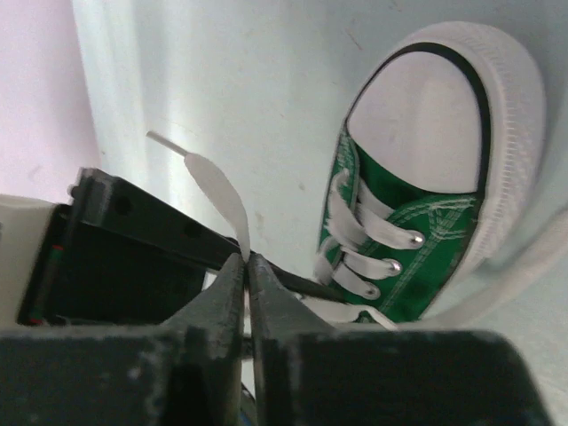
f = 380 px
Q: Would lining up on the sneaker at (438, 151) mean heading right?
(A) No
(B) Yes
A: (B)
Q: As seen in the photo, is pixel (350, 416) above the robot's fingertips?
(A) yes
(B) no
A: (B)
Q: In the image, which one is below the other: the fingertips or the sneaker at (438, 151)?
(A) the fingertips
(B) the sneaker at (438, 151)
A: (A)
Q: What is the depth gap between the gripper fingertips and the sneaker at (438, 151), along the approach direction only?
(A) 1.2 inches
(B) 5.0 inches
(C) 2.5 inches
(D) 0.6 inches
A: (A)
